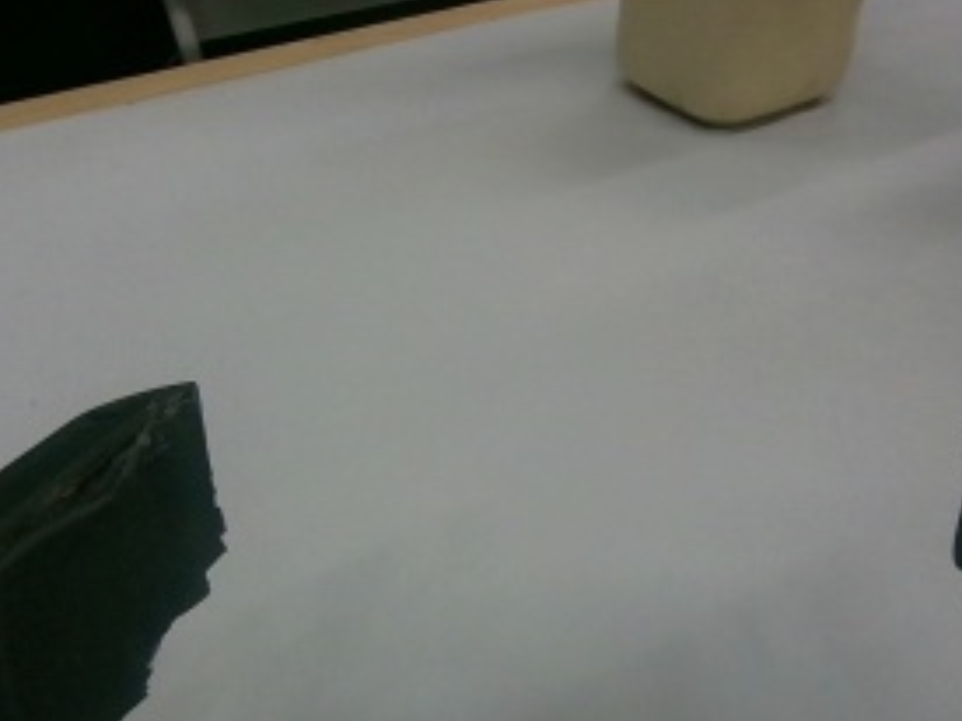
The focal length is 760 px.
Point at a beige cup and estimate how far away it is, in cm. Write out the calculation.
Location: (732, 33)
Opposite edges: (620, 47), (851, 47)
Size in the image = 851 - 620 = 231 px
Real size: about 9.5 cm
Depth = focal length * real size / size in the image = 760 * 9.5 / 231 = 31.3 cm
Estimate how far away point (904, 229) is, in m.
0.259
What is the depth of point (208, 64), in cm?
44.4
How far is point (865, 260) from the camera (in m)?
0.246
